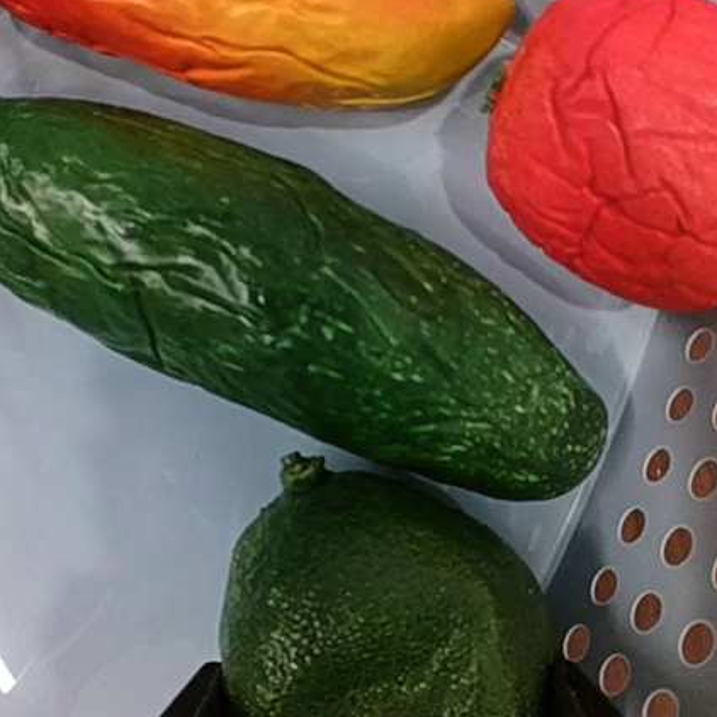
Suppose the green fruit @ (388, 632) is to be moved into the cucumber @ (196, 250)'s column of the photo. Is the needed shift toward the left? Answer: Yes
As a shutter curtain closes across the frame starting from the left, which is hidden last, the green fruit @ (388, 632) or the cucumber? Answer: The green fruit
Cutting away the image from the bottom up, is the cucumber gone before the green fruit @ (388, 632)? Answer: No
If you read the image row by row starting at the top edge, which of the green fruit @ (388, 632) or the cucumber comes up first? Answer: The cucumber
